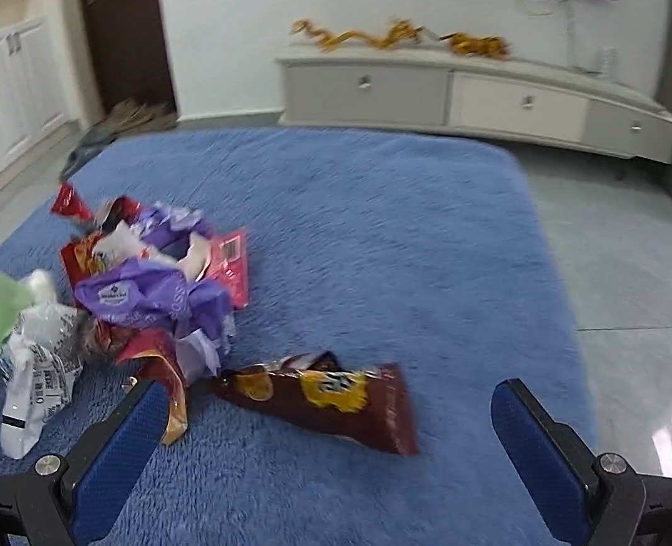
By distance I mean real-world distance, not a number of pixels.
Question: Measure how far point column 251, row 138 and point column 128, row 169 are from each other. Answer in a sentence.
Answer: I'd say 16.8 cm.

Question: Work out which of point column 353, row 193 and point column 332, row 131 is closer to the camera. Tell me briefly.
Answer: Should be point column 353, row 193.

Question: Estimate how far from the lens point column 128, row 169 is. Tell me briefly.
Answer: Somewhere near 43.4 cm.

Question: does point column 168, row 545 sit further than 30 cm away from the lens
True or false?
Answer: false

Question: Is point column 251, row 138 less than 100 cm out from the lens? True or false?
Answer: true

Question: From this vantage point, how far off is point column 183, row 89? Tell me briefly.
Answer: 160.7 cm.

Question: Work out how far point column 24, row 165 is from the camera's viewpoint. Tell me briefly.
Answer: About 173.5 cm.

